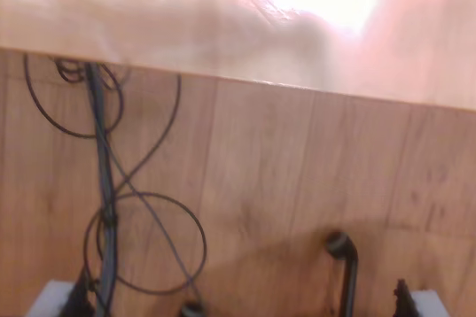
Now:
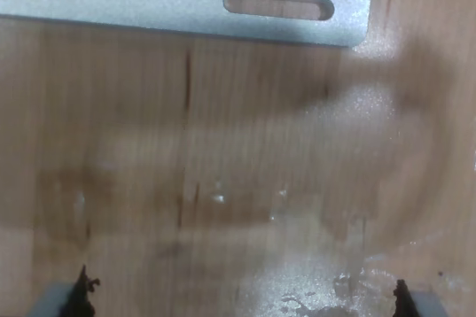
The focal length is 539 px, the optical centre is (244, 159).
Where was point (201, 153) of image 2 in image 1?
out of view
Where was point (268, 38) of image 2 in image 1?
out of view
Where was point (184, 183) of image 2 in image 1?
out of view
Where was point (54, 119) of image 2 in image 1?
out of view
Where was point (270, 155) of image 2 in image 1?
out of view
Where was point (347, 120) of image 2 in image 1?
out of view
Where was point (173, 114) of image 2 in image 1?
out of view
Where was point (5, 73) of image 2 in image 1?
out of view
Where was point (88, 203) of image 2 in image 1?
out of view
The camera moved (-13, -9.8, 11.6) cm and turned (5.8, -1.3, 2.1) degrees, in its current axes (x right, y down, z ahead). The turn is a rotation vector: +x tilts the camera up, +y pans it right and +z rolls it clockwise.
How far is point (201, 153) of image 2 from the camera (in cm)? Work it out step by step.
Match in image 1: out of view, so can't triangulate
Estimated depth ≈ 16.7 cm
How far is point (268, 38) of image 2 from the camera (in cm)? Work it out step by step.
Match in image 1: out of view, so can't triangulate
Estimated depth ≈ 15.8 cm
